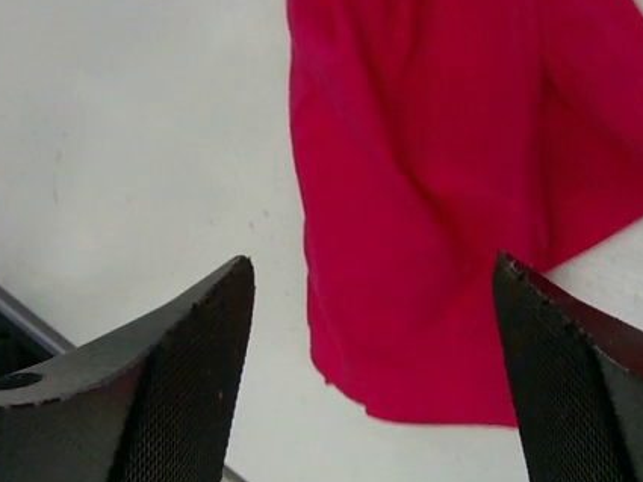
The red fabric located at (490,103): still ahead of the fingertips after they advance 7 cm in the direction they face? yep
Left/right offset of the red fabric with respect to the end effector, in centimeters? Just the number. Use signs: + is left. -5.2
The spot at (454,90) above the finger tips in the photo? yep
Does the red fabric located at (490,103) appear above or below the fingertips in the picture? above
